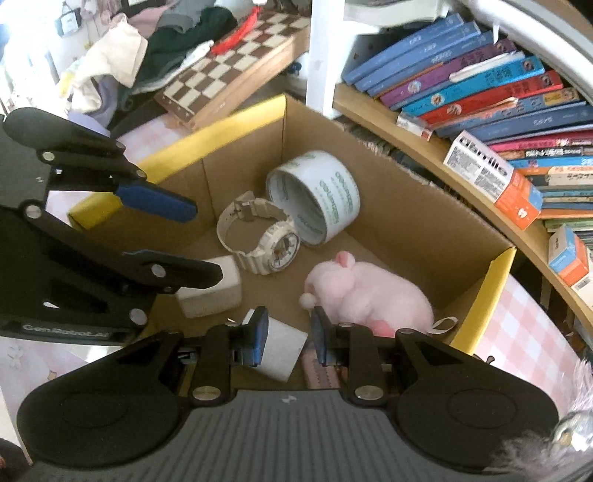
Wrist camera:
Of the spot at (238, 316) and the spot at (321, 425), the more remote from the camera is the spot at (238, 316).
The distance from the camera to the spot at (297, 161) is 9.1 inches.
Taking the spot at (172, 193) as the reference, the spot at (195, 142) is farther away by 1.3 inches.
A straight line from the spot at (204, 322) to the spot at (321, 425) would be 8.1 inches long.
